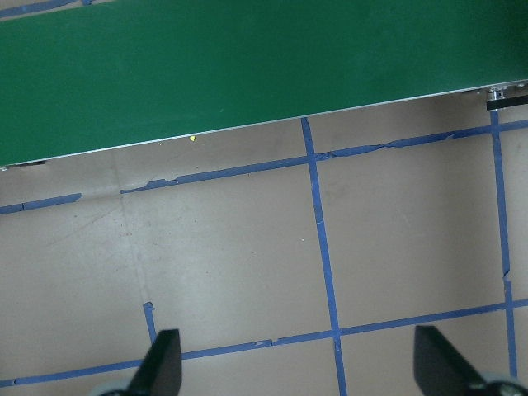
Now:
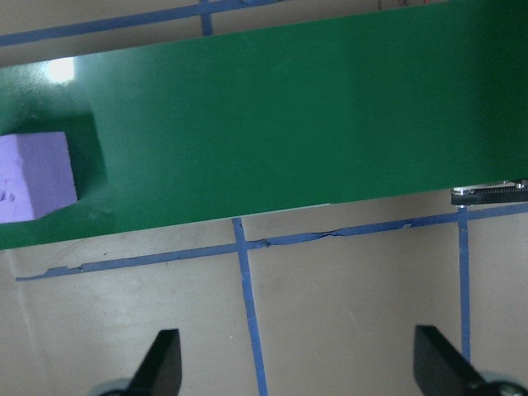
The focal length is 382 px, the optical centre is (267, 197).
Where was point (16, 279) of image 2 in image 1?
[121, 191]
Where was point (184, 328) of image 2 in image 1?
[261, 233]
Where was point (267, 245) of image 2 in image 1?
[333, 156]
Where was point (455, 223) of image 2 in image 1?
[490, 134]
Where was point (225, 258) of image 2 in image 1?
[297, 169]
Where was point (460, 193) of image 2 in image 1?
[494, 98]
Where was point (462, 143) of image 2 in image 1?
[496, 48]
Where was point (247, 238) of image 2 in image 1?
[315, 151]
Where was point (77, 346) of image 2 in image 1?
[169, 251]
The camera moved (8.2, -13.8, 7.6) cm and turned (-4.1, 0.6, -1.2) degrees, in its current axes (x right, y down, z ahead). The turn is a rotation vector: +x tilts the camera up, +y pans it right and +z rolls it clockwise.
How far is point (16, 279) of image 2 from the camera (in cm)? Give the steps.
Same point in image 1: (121, 191)
Lens distortion: small
With the camera's turn undone = (121, 191) rotated by (4.1, -0.6, 1.2) degrees = (116, 160)
Shift in y = 160 - 279 = -119 px
Pixels from centre = 160 - 197 = -37 px
Depth = (focal length * move down - pixels from centre * move ahead) / shift = (382 * (-13.8) - (-37) * 7.6) / (-119) = (-5271.6 - (-281.2)) / (-119) = -4990.4 / (-119) = 41.9 cm
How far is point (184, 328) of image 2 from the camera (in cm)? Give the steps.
Same point in image 1: (261, 233)
Lens distortion: small
With the camera's turn undone = (261, 233) rotated by (4.1, -0.6, 1.2) degrees = (257, 205)
Shift in y = 205 - 328 = -123 px
Pixels from centre = 205 - 197 = 8 px
Depth = (focal length * move down - pixels from centre * move ahead) / shift = (382 * (-13.8) - 8 * 7.6) / (-123) = (-5271.6 - 60.8) / (-123) = -5332.4 / (-123) = 43.4 cm
